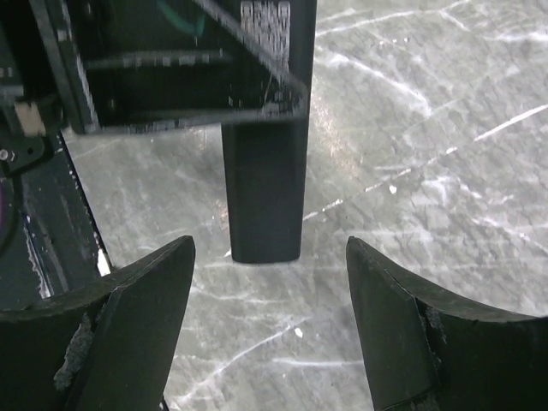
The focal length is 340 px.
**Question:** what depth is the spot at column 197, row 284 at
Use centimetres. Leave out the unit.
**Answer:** 29.5

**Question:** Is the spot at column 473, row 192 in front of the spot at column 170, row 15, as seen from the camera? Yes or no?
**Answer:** no

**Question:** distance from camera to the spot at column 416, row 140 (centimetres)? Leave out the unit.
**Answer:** 27.8

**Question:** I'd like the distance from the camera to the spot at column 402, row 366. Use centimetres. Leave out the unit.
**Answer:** 8.0

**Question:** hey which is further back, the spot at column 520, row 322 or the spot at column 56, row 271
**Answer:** spot at column 56, row 271

